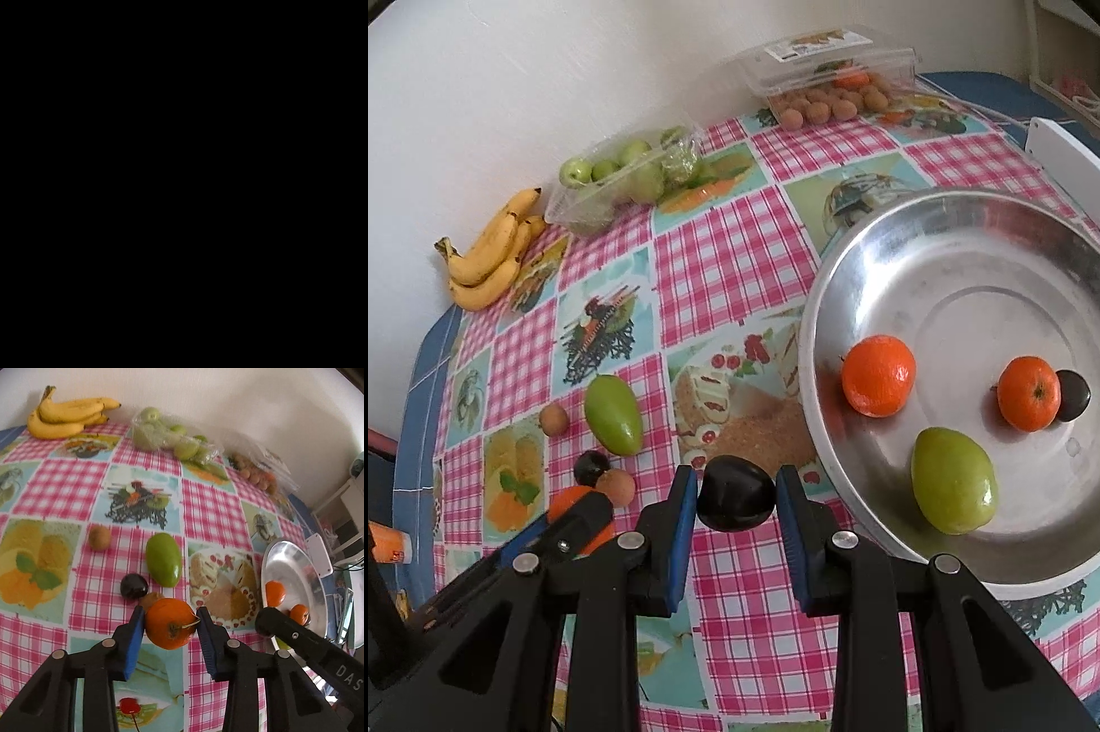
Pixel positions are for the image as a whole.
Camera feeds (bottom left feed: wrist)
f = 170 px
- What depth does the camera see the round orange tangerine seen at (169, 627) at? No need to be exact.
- Around 101 millimeters.
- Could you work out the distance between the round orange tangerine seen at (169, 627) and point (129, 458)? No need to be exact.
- Around 271 millimeters.
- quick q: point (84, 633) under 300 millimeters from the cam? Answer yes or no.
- Yes.
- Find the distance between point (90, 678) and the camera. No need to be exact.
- Around 46 millimeters.
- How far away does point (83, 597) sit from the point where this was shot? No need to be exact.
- Around 141 millimeters.
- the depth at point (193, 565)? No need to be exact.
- Around 206 millimeters.
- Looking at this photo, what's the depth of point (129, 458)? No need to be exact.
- Around 256 millimeters.
